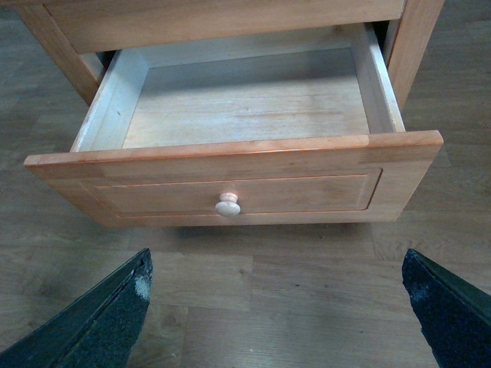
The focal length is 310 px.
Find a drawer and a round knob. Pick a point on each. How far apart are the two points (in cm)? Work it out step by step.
Drawer: at (284, 120), depth ≈ 40.6 cm
Round knob: at (227, 207), depth ≈ 30.1 cm
Gap across the image ≈ 12.9 cm
Depth gap = 40.6 - 30.1 = 10.5 cm
Distance = √(gap across the image² + depth gap²) = √(12.9² + 10.5²) = 16.6 cm
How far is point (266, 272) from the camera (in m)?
0.610
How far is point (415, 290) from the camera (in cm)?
9.2
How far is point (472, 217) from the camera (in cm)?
61.6
